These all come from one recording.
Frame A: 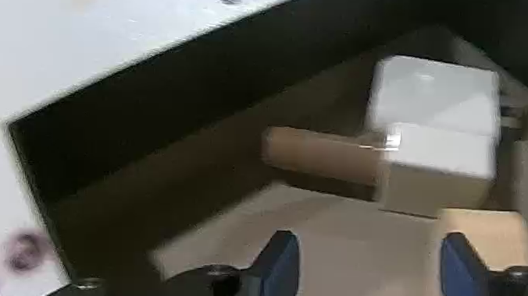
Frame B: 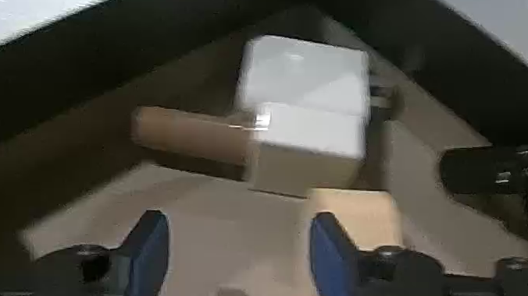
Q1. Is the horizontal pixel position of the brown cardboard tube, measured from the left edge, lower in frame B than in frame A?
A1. Yes

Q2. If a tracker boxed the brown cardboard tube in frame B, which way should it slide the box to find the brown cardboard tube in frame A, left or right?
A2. Right

